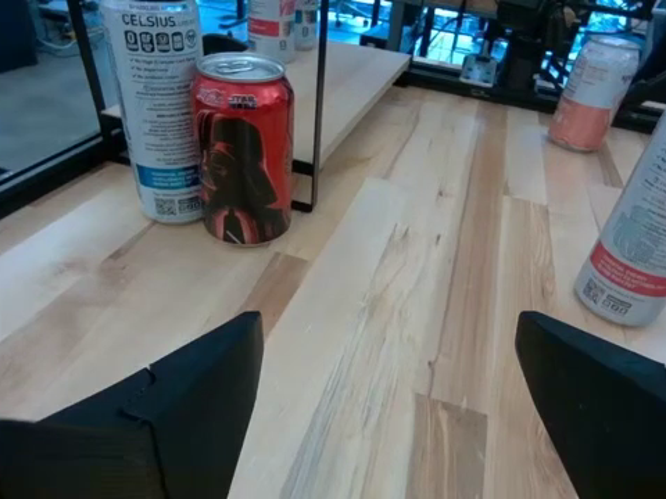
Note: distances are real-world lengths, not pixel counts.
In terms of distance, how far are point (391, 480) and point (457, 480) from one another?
32 mm

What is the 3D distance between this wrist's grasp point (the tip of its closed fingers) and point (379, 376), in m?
0.168

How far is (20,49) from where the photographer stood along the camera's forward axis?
9.561ft

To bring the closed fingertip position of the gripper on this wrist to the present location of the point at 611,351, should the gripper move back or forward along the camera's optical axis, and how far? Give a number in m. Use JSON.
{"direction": "back", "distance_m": 0.030}

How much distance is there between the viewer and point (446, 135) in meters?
0.566

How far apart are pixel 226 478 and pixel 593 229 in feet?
1.427

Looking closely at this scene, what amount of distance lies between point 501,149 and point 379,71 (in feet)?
0.636

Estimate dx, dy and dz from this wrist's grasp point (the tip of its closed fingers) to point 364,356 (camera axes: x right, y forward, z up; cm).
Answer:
(0.6, 17.1, -4.7)

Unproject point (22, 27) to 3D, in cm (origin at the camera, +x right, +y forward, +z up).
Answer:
(-195.6, 290.3, 140.6)

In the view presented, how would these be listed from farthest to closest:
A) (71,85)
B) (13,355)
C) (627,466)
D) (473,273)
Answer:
1. (71,85)
2. (473,273)
3. (13,355)
4. (627,466)

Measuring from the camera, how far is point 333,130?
1.417 feet

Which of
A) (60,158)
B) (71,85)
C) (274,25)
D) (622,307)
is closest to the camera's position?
(622,307)

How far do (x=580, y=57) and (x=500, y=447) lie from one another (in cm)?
50.5

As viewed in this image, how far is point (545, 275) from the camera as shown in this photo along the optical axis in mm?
356

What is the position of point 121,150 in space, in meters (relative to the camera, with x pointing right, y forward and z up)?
(-0.196, 0.424, 0.092)

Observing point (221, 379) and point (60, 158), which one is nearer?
point (221, 379)

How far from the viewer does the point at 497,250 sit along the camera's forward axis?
0.378 metres

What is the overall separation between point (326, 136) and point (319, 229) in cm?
9.8

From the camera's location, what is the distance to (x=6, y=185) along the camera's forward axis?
1.180 feet

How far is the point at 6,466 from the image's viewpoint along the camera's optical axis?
3.8cm

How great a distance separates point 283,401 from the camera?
24.7cm

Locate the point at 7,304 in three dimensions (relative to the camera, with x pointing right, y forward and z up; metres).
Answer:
(-0.205, 0.288, -0.035)

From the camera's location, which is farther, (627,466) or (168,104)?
(168,104)

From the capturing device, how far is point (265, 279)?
325 mm

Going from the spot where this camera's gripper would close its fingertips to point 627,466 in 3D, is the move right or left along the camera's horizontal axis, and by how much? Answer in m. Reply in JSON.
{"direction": "right", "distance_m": 0.033}

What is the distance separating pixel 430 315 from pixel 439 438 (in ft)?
0.324

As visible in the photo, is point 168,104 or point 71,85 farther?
point 71,85
